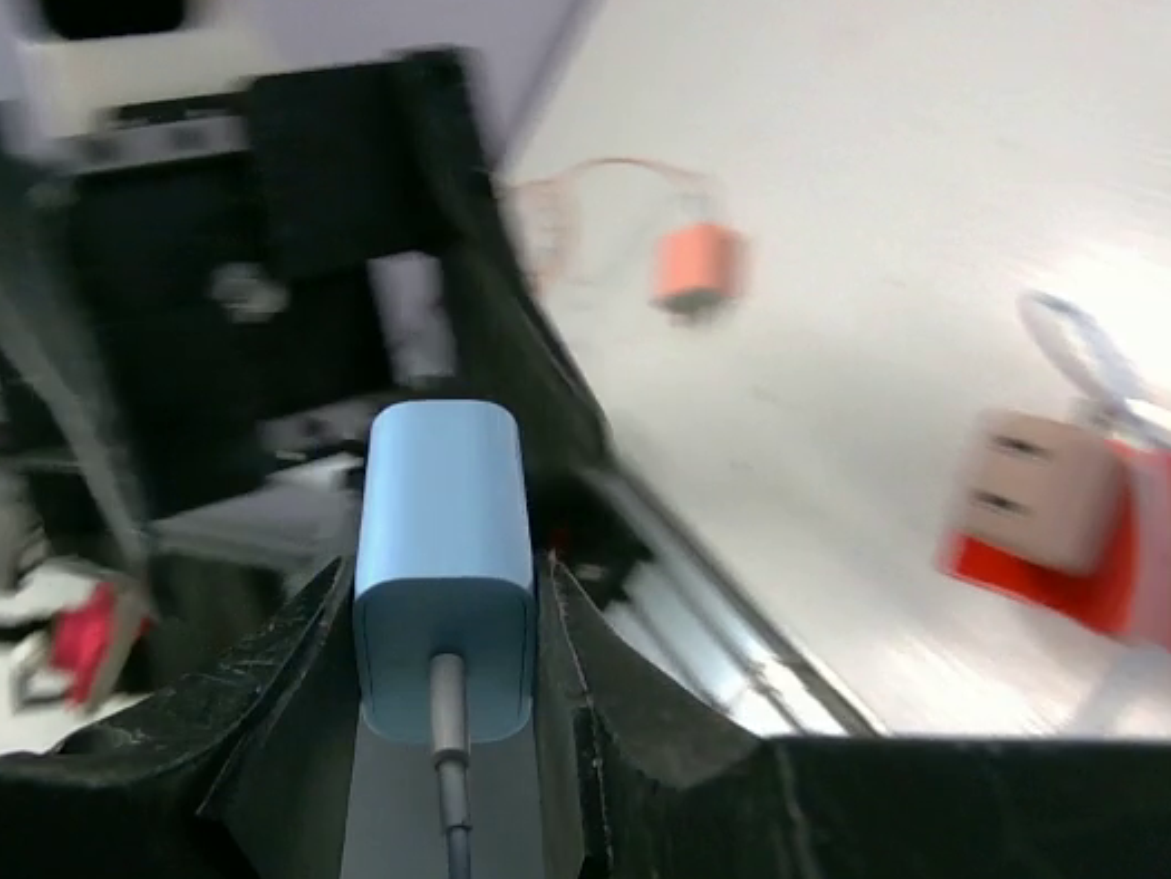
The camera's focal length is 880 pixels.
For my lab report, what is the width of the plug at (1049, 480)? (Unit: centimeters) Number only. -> 4.6
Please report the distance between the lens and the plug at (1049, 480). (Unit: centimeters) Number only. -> 25.4
